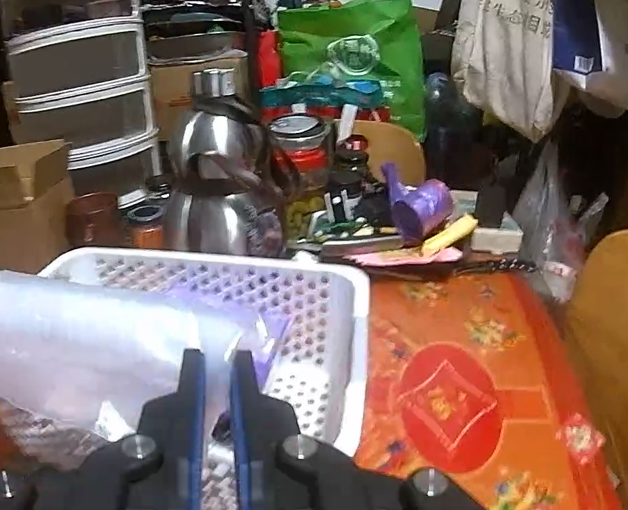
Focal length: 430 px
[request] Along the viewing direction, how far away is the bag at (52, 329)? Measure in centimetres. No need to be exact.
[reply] about 14 centimeters
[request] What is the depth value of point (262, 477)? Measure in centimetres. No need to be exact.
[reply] about 7 centimeters
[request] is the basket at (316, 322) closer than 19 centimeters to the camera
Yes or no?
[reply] no
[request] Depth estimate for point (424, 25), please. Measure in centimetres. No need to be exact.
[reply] about 119 centimeters
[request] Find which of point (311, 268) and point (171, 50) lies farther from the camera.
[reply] point (171, 50)
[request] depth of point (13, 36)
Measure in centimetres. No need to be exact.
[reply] about 49 centimeters
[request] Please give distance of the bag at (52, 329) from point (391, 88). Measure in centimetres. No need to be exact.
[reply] about 104 centimeters
